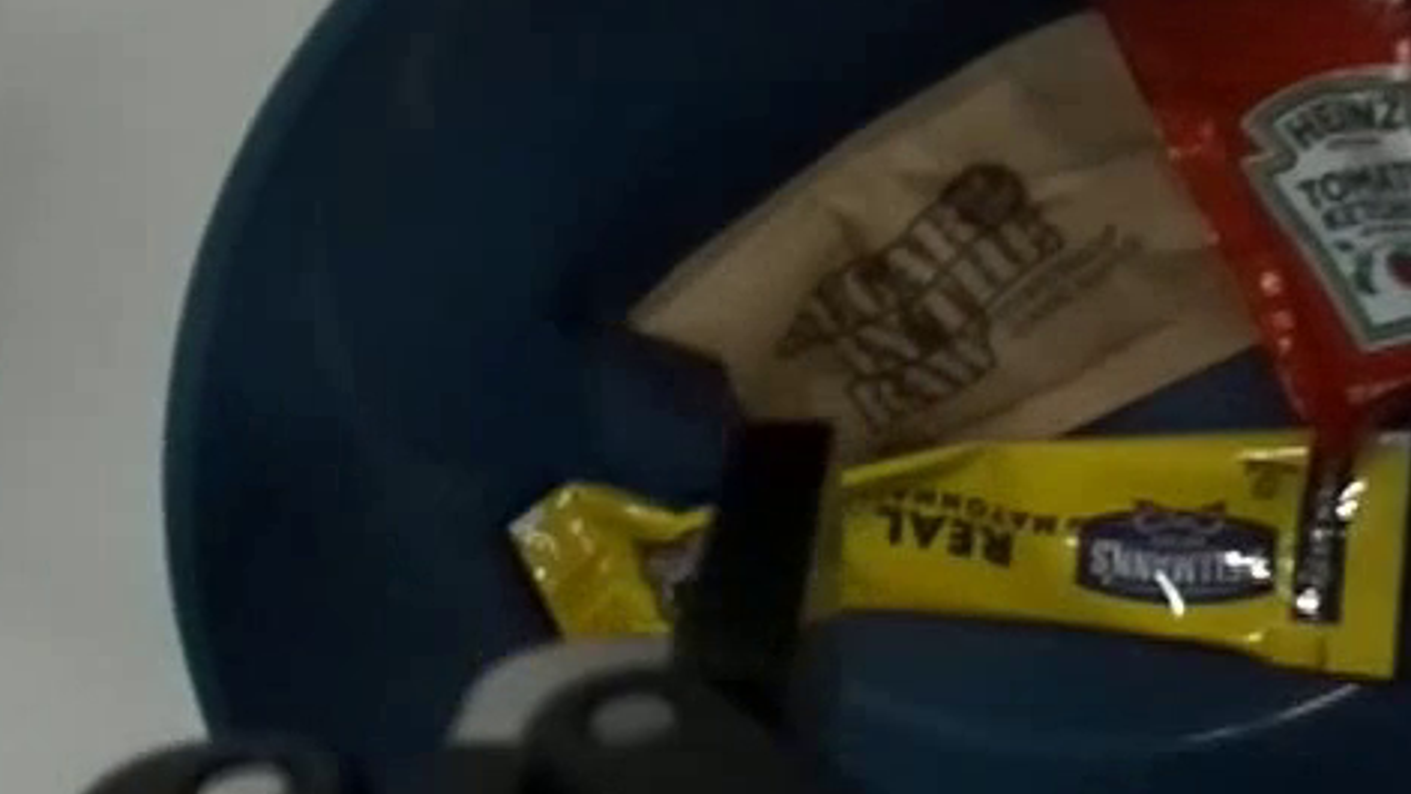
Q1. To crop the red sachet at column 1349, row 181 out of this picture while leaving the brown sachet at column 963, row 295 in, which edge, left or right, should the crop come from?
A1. Right

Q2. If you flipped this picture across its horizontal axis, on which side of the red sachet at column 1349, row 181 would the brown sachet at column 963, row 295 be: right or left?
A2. Left

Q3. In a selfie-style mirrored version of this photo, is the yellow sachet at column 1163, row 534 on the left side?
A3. Yes

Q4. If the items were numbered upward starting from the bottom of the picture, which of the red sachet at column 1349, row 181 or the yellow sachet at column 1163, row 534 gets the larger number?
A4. The red sachet

